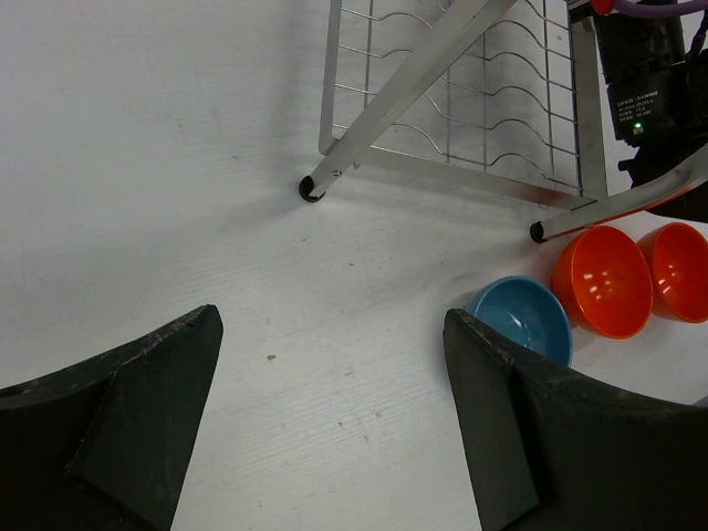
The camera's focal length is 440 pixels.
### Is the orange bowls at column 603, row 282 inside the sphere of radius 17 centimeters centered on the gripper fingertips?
No

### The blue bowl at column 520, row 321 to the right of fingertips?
Yes

